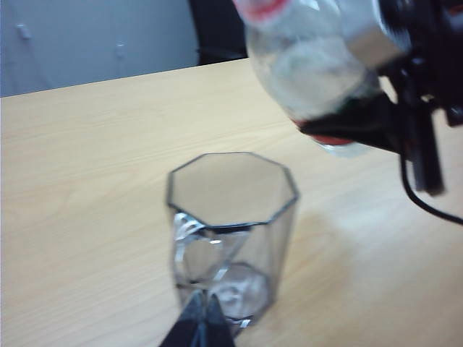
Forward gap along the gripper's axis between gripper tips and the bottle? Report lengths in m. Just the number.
0.141
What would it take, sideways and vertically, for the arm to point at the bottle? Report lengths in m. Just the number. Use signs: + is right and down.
[0.048, -0.041]
